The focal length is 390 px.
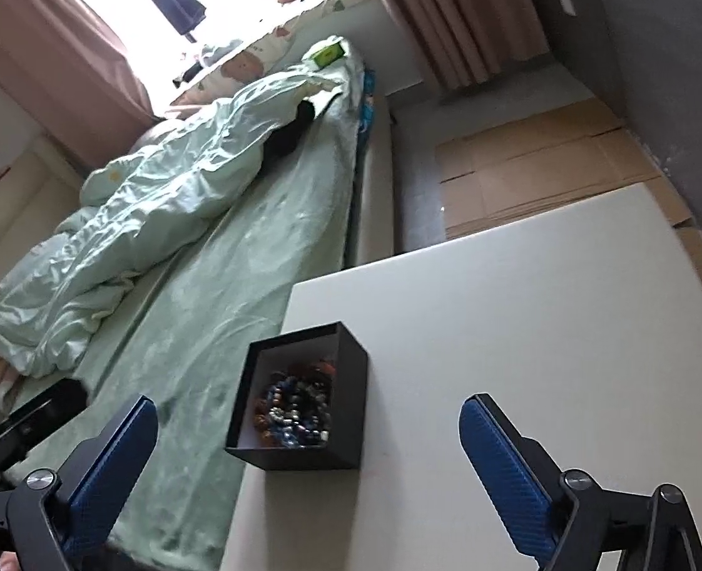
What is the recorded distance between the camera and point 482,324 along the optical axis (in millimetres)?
317

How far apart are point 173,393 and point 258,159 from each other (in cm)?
51.0

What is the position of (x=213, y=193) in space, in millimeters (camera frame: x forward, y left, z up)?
(746, 282, 191)

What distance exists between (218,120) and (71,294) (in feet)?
2.370

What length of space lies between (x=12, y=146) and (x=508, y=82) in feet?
9.143

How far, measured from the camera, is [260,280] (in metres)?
0.532

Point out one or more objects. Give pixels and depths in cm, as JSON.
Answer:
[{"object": "desk", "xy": [552, 362], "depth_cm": 26.2}]

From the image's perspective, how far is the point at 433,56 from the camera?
134.6 centimetres

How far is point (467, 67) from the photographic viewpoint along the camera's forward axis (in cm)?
135.4

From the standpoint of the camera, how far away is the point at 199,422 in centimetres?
40.6

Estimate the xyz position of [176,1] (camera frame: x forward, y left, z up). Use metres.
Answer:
(1.512, 0.890, 1.559)

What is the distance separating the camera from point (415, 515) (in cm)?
23.9

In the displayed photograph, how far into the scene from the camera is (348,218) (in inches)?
31.62

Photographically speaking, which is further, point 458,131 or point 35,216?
point 35,216

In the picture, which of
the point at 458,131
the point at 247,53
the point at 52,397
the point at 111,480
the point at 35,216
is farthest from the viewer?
the point at 35,216

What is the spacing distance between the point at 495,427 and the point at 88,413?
71.1cm

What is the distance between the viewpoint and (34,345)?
951 millimetres

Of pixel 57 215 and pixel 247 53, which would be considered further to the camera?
pixel 57 215
